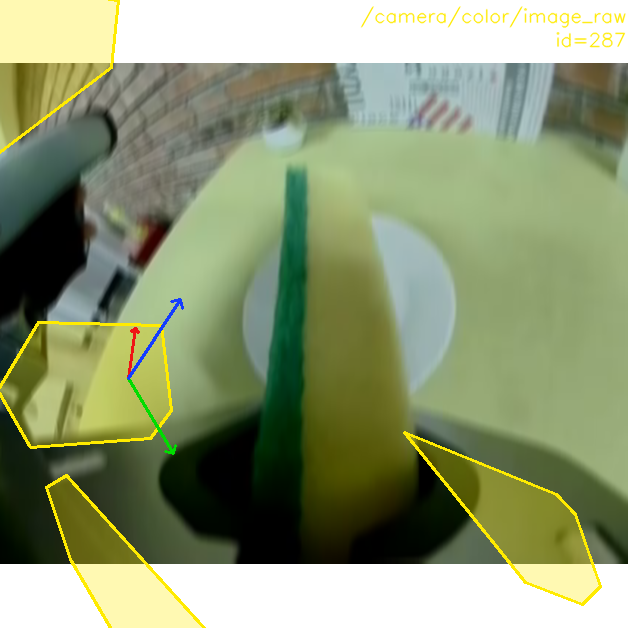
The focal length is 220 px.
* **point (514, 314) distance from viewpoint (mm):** 116
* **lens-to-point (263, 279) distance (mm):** 186
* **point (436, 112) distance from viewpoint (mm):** 187
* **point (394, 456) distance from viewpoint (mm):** 69
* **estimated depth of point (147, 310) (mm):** 243
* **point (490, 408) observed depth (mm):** 104
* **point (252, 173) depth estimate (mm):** 287
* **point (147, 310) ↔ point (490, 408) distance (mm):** 342
